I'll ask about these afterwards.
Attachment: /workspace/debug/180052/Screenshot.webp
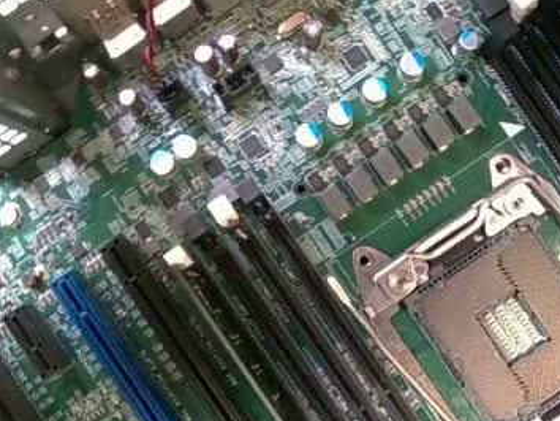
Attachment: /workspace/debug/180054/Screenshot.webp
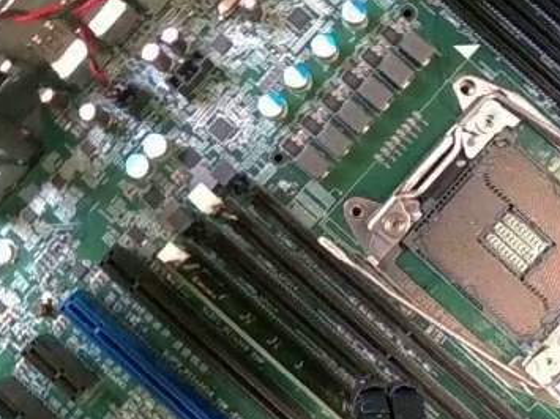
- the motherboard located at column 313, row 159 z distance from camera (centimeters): 20.6
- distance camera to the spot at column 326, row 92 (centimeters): 21.3
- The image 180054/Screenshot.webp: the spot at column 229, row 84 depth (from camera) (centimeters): 21.8
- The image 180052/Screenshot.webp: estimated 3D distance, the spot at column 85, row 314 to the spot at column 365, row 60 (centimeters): 12.6
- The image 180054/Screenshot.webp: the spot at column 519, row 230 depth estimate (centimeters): 20.3
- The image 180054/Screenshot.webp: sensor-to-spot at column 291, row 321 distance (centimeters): 21.3
